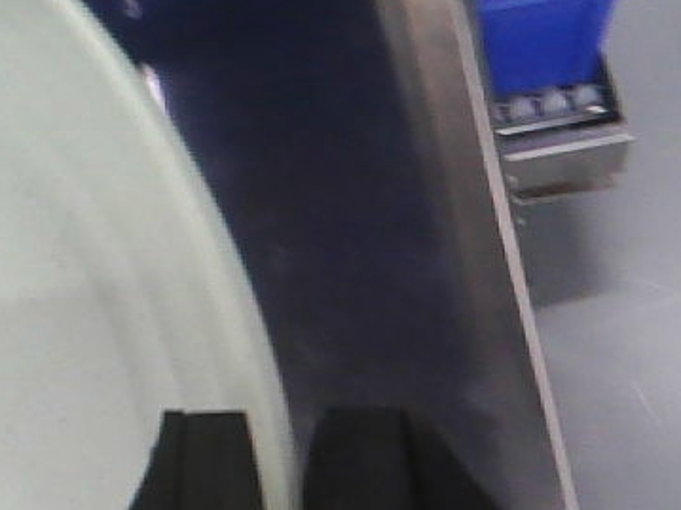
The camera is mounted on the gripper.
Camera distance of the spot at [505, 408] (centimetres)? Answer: 30.2 centimetres
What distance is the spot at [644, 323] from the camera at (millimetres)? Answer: 1100 millimetres
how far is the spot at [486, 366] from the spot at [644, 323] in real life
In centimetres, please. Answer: 84.8 centimetres
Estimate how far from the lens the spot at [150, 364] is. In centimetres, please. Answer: 13.9 centimetres
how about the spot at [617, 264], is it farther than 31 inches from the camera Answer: yes
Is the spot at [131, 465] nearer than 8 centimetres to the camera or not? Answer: no
